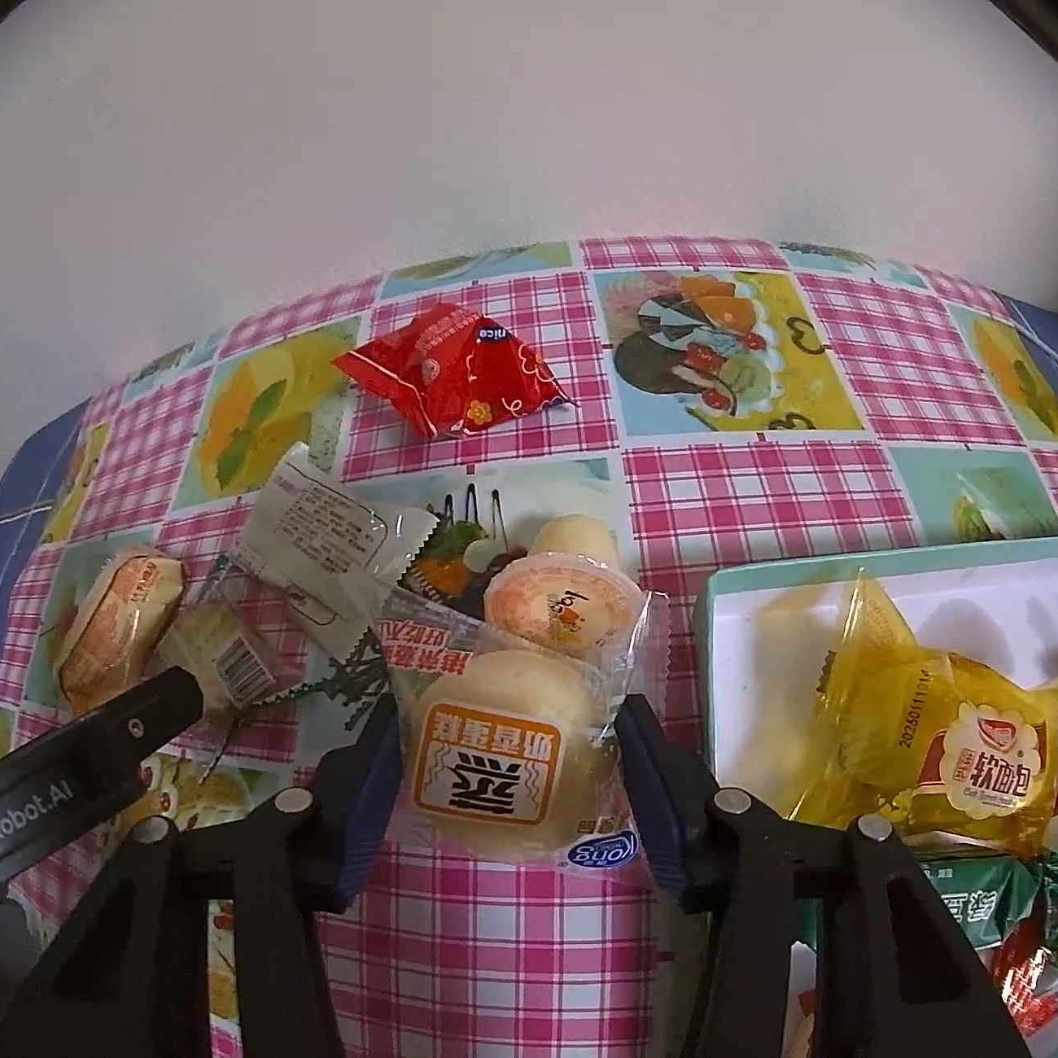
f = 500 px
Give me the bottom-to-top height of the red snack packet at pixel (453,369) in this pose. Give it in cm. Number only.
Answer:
5.4
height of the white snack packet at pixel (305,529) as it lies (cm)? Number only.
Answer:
1.9
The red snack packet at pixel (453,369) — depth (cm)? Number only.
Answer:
17.0
